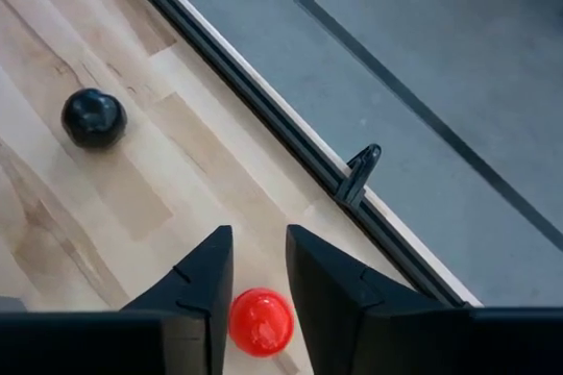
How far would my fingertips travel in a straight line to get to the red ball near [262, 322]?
The red ball near [262, 322] is located 0.185 metres from the end effector's fingertips.
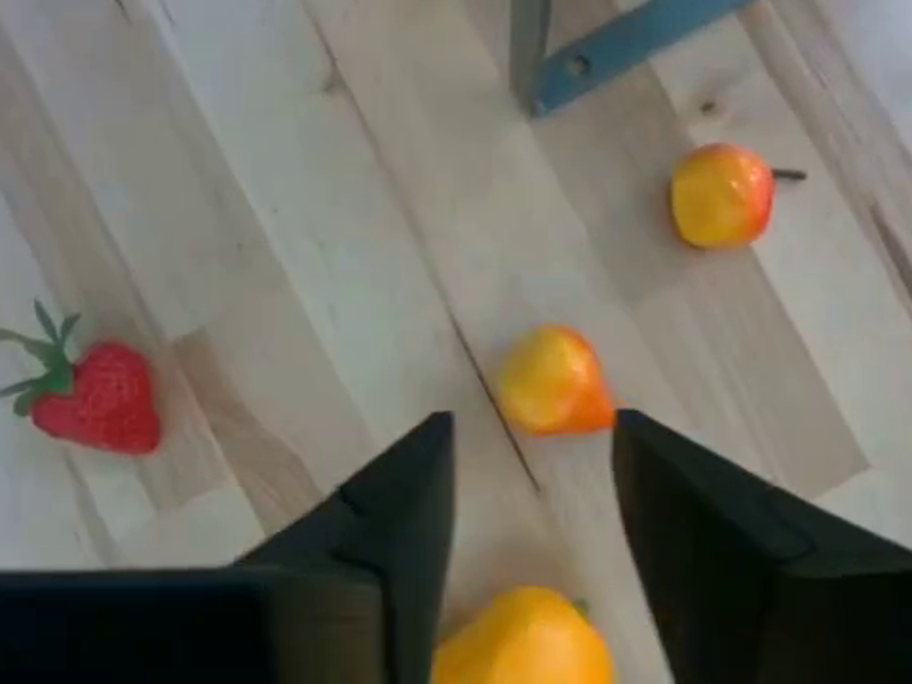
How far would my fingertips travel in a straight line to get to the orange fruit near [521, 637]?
The orange fruit near [521, 637] is located 0.079 metres from the end effector's fingertips.
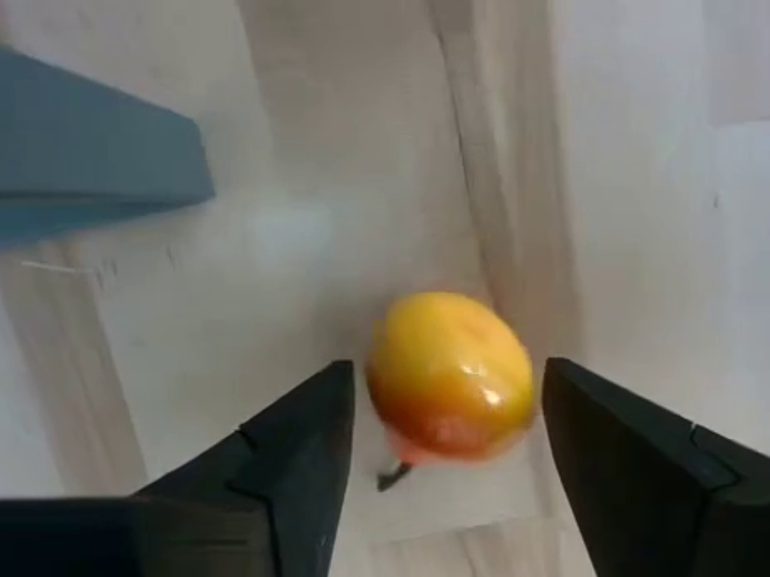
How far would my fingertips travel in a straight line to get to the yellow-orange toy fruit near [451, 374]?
The yellow-orange toy fruit near [451, 374] is located 0.018 metres from the end effector's fingertips.
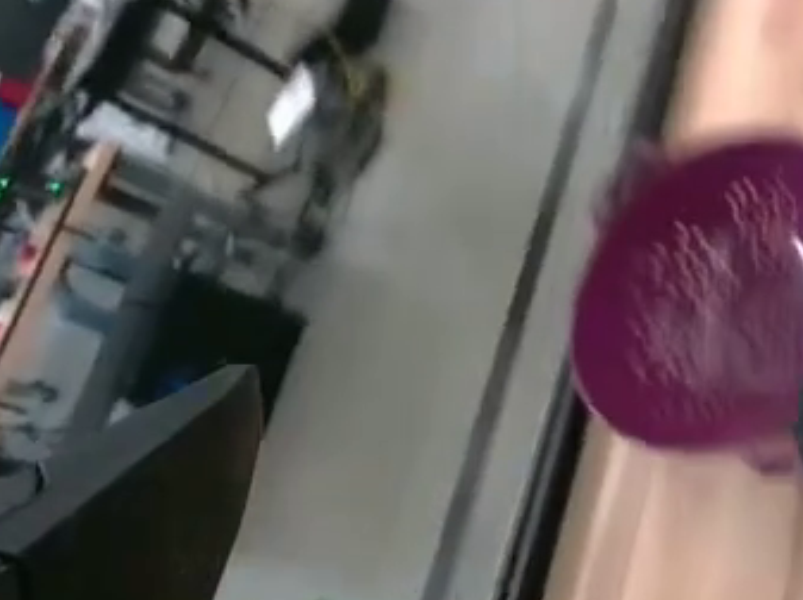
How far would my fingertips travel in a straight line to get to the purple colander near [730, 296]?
The purple colander near [730, 296] is located 0.292 metres from the end effector's fingertips.
